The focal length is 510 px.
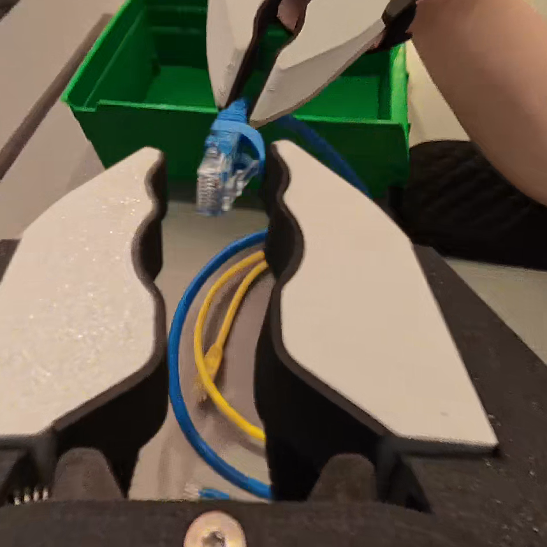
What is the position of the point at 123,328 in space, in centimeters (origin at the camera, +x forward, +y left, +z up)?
(7.7, 2.3, -0.7)

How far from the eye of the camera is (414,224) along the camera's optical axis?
433 millimetres

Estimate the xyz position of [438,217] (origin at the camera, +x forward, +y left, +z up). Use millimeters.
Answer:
(434, -132, 52)

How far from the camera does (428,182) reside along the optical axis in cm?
45.6

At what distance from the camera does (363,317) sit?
84mm

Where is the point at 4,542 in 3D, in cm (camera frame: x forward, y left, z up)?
(5.2, 2.6, -2.5)

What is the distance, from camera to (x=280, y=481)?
34.1 cm

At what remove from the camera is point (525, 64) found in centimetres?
31.9

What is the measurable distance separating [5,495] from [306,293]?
0.049 meters

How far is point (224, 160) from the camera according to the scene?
0.111 meters

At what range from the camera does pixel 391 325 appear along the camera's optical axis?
8.3 cm

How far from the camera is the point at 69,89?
41.0 cm

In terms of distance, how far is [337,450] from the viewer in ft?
0.241
